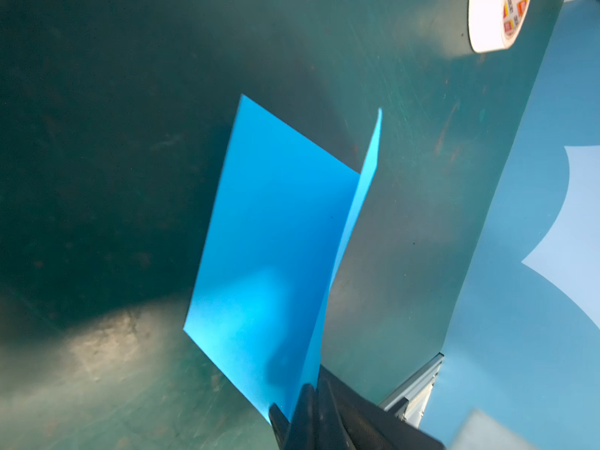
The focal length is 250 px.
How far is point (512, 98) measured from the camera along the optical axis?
1.233 feet

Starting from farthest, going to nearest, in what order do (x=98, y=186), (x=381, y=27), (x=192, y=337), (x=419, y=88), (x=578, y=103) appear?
(x=578, y=103)
(x=419, y=88)
(x=381, y=27)
(x=192, y=337)
(x=98, y=186)

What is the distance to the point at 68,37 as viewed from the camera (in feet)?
0.25

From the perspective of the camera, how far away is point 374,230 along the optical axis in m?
0.21

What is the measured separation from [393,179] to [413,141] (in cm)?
3.7

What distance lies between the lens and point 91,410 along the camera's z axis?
4.12 inches

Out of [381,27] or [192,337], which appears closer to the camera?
[192,337]

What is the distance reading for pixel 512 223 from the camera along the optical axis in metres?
0.45

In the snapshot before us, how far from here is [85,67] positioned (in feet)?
0.26

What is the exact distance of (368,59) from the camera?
0.15 metres

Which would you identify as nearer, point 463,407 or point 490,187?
point 490,187

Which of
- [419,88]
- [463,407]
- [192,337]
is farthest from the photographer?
[463,407]

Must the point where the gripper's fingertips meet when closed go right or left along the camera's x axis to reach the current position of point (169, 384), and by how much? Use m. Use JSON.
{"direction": "left", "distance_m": 0.069}

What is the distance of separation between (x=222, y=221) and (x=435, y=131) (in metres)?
0.22

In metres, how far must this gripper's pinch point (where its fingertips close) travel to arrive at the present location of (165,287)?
0.07

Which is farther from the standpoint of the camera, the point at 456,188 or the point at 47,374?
the point at 456,188

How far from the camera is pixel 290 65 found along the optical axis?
0.12m

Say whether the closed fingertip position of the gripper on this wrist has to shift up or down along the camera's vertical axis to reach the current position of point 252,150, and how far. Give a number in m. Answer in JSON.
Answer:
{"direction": "up", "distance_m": 0.083}

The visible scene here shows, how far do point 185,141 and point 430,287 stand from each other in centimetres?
37.3

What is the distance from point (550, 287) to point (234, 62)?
1.926ft

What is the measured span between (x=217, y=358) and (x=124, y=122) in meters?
0.09

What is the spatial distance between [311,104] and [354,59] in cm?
3.9

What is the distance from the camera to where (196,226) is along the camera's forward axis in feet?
0.37

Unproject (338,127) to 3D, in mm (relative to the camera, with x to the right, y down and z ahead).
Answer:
(23, -54, 150)

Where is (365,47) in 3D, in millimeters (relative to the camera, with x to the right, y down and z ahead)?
(38, -96, 147)

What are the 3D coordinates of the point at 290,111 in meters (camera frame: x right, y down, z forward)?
(-0.004, -0.052, 0.127)

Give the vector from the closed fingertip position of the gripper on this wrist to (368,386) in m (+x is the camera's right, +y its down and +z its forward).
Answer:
(0.079, 0.132, 0.207)
